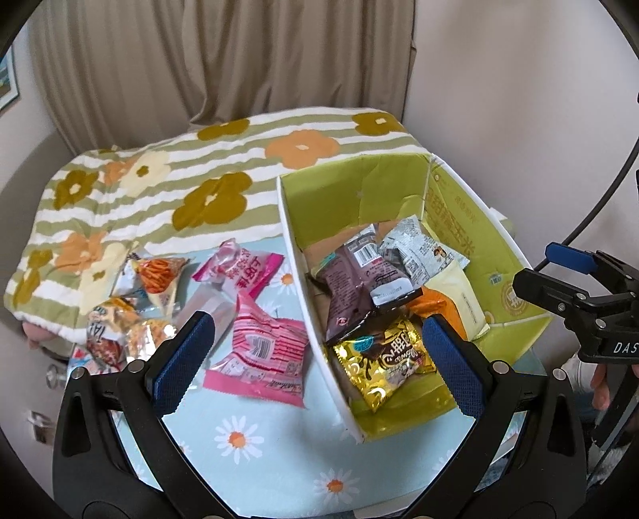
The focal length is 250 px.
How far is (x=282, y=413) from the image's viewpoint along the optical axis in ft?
0.805

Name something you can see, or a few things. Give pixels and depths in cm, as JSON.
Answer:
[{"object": "striped flower quilt", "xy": [199, 192], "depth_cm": 77.5}, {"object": "green cardboard box", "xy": [499, 243], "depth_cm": 25.0}, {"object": "sheet", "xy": [260, 431], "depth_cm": 22.9}]

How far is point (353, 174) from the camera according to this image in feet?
1.138

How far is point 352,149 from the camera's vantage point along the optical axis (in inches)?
35.67

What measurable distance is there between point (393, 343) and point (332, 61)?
1.376m

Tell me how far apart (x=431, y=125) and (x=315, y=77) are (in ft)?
2.156

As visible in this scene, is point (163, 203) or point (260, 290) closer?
point (260, 290)

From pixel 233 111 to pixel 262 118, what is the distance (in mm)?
249

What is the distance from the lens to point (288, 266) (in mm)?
379

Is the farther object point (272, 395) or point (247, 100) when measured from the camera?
point (247, 100)

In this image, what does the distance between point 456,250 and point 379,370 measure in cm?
22.2

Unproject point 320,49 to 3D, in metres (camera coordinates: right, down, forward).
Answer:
(0.005, -0.999, 0.974)

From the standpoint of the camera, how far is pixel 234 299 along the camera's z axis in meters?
0.326

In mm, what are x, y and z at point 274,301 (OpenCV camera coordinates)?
(-65, 82, 343)

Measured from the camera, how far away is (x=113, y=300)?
0.265 metres

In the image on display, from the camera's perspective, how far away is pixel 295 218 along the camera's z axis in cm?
34.1

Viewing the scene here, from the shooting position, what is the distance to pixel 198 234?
653mm
